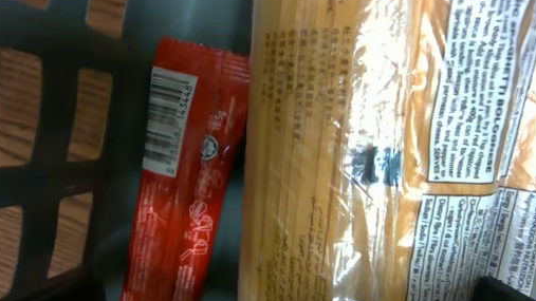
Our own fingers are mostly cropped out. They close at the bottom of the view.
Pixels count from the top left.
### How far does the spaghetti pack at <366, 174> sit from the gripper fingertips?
It's 46 mm.

